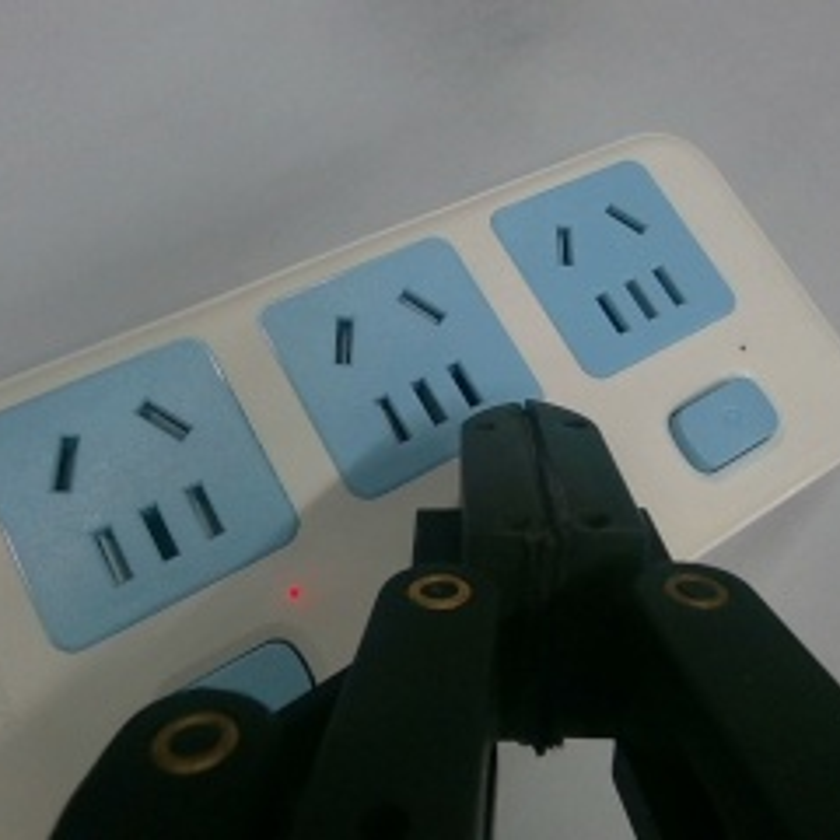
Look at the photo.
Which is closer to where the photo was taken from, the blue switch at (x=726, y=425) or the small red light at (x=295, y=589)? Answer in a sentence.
It's the small red light.
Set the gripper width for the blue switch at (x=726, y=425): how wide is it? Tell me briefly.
Somewhere near 0.4 inches.
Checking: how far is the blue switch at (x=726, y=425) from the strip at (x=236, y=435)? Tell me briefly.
Roughly 3.0 inches in a straight line.
